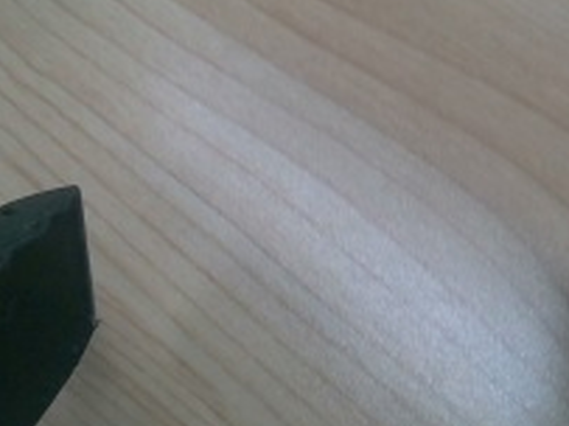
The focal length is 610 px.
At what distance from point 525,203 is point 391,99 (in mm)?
36

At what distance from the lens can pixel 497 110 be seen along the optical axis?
5.09 inches

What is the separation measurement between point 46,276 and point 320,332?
0.054m

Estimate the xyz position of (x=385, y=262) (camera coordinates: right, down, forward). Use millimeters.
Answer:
(20, 9, 119)

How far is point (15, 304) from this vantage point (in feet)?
0.237

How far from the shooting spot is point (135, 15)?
14.9 cm

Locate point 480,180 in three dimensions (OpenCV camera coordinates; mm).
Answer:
(41, -7, 124)

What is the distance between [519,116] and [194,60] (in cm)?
7.5

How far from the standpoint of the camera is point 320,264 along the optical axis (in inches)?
4.74

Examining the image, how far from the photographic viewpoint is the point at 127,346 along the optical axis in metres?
0.119

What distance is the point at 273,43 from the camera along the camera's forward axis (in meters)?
0.142

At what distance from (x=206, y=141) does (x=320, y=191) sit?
2.8 centimetres

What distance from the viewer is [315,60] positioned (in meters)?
0.139

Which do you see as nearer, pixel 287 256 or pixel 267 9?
pixel 287 256

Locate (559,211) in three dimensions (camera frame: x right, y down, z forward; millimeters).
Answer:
(55, 0, 119)

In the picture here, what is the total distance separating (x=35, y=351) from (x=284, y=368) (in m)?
0.050

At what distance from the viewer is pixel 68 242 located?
0.083 m

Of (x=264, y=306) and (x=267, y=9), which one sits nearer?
(x=264, y=306)

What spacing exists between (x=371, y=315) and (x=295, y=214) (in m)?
0.025

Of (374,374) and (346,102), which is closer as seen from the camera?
(374,374)

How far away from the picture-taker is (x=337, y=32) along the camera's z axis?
141 millimetres
